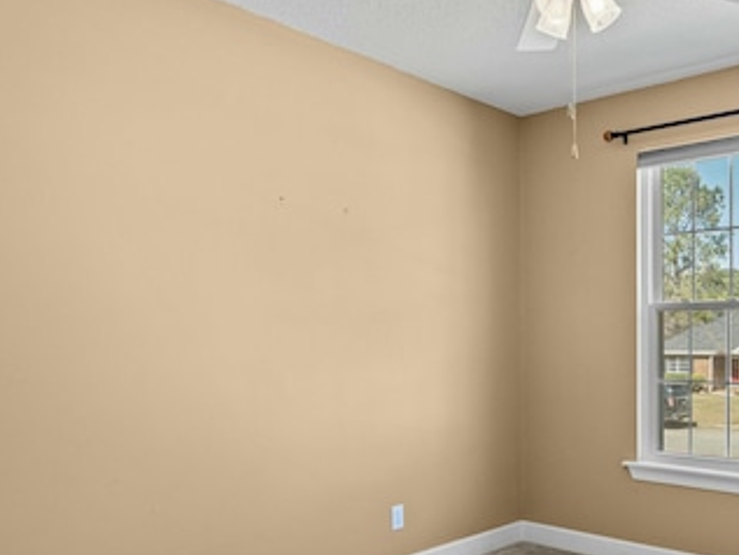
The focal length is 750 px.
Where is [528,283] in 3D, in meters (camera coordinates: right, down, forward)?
(1.00, 0.04, 4.62)

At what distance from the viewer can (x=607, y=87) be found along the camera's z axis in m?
4.11

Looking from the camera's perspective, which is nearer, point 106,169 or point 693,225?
point 106,169

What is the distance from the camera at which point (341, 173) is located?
380 cm

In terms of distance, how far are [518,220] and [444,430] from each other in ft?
4.64

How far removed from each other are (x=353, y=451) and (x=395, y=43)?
1975mm

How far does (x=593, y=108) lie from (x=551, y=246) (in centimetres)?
84

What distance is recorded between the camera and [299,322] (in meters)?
3.59

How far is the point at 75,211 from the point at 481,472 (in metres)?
2.58

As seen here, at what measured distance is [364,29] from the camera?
354 centimetres

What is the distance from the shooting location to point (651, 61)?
3.70m

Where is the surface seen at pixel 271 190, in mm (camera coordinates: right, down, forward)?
(-409, -382, 3522)

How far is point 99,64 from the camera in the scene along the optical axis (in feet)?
10.0

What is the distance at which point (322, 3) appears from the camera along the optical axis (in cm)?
330

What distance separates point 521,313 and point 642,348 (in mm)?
871

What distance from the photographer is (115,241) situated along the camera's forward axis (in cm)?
305

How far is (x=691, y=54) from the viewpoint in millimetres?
3567

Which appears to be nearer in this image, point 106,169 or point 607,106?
point 106,169

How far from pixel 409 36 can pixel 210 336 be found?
1623mm

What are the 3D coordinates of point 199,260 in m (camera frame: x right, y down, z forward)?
(-0.67, -0.06, 3.27)
